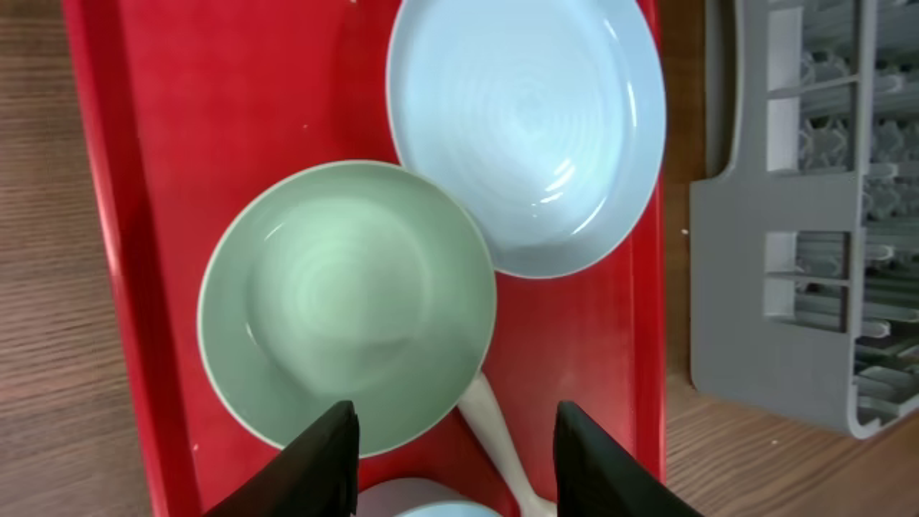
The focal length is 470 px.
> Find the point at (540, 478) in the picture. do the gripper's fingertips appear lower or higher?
Higher.
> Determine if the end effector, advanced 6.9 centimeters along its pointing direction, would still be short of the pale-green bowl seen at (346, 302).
Yes.
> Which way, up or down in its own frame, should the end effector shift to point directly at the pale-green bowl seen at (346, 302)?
Down.
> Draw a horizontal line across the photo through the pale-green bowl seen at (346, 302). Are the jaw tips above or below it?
Below.
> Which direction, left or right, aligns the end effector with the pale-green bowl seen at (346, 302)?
left
